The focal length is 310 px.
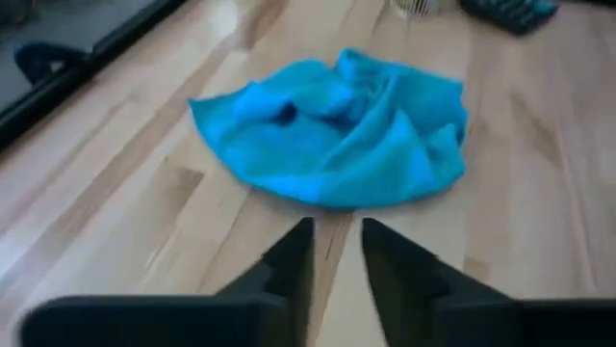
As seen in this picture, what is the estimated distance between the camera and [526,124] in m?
0.357

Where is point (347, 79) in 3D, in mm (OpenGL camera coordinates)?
(44, 115, -370)

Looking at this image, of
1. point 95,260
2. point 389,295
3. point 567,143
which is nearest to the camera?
point 389,295

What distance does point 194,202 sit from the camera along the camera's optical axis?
28.0 cm

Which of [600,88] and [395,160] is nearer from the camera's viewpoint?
[395,160]

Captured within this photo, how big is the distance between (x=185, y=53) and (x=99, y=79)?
107 millimetres

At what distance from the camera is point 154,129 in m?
0.330

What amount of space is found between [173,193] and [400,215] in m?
0.207

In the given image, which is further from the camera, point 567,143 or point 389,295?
point 567,143

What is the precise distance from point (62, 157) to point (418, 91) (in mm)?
379

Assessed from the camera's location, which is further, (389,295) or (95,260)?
(95,260)

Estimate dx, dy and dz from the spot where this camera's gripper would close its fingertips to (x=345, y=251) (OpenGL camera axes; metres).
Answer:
(0.018, -0.043, -0.149)

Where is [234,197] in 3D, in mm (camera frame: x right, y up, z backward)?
(-70, -19, -284)

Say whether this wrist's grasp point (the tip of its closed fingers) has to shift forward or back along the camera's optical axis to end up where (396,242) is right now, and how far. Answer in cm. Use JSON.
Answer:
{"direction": "back", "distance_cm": 2.5}

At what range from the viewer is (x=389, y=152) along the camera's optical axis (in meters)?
0.292

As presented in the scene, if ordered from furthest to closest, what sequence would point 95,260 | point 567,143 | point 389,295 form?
point 567,143 > point 95,260 > point 389,295

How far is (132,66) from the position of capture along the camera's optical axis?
1.279 ft

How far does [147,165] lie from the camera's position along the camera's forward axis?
302mm

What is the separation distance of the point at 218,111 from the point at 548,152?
36.3 centimetres

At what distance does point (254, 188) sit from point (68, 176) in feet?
0.578

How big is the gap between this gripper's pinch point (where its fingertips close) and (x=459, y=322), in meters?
0.062

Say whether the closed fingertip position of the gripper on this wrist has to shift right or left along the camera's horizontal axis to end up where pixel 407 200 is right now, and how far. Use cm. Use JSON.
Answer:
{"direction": "right", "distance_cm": 7.7}

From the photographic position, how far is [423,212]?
0.927ft

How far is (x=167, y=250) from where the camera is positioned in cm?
25.2

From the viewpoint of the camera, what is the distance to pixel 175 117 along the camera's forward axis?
1.121 feet

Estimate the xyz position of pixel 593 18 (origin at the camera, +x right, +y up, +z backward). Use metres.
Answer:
(0.465, 0.259, -0.510)

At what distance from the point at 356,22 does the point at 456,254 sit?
369 mm
